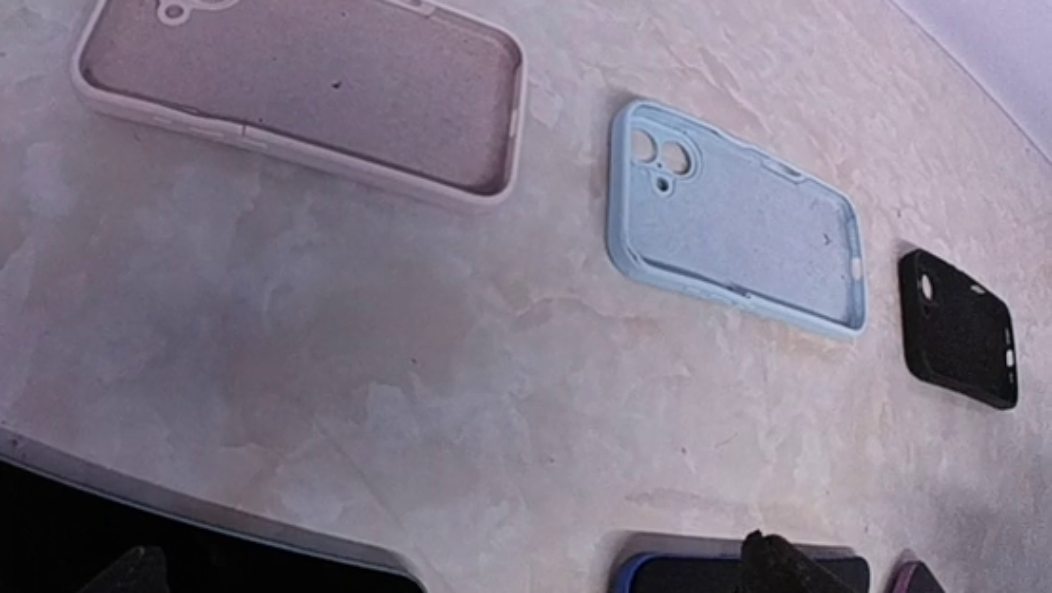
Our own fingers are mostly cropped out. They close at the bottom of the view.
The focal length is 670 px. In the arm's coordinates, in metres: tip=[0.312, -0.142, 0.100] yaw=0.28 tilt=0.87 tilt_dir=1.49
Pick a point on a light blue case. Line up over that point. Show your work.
Light blue case: pixel (716, 221)
Where the gripper would land: (326, 542)
Offset right in the image ~ 0.156 m
Offset up in the image ~ 0.116 m
Image right, in the arm's axes = (cos(yaw), sin(yaw)) = (cos(0.28), sin(0.28)) = (0.961, 0.276)
Image up, in the arm's axes = (-sin(yaw), cos(yaw)) = (-0.276, 0.961)
Move = offset right * image right + offset up * image up = 0.156 * (0.961, 0.276) + 0.116 * (-0.276, 0.961) = (0.118, 0.155) m
Goal = tip + move = (0.312, -0.142) + (0.118, 0.155) = (0.430, 0.013) m
Length of the move = sqrt(0.118**2 + 0.155**2) = 0.195 m
Lined up before the move (within 0.02 m)? 0.195 >= 0.02, so no
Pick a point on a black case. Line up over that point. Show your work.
Black case: pixel (958, 325)
Where the gripper would land: (326, 542)
Offset right in the image ~ 0.365 m
Offset up in the image ~ 0.079 m
Image right, in the arm's axes = (cos(yaw), sin(yaw)) = (cos(0.28), sin(0.28)) = (0.961, 0.276)
Image up, in the arm's axes = (-sin(yaw), cos(yaw)) = (-0.276, 0.961)
Move = offset right * image right + offset up * image up = 0.365 * (0.961, 0.276) + 0.079 * (-0.276, 0.961) = (0.329, 0.177) m
Goal = tip + move = (0.312, -0.142) + (0.329, 0.177) = (0.641, 0.035) m
Length of the move = sqrt(0.329**2 + 0.177**2) = 0.374 m
Lined up before the move (within 0.02 m)? 0.374 >= 0.02, so no
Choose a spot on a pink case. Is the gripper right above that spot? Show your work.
Pink case: pixel (247, 46)
Where the gripper would land: (326, 542)
Offset right in the image ~ -0.035 m
Offset up in the image ~ 0.154 m
Image right, in the arm's axes = (cos(yaw), sin(yaw)) = (cos(0.28), sin(0.28)) = (0.961, 0.276)
Image up, in the arm's axes = (-sin(yaw), cos(yaw)) = (-0.276, 0.961)
Move = offset right * image right + offset up * image up = -0.035 * (0.961, 0.276) + 0.154 * (-0.276, 0.961) = (-0.076, 0.138) m
Goal = tip + move = (0.312, -0.142) + (-0.076, 0.138) = (0.236, -0.004) m
Length of the move = sqrt((-0.076)**2 + 0.138**2) = 0.158 m
Lined up (within 0.02 m)? 0.158 >= 0.02, so no
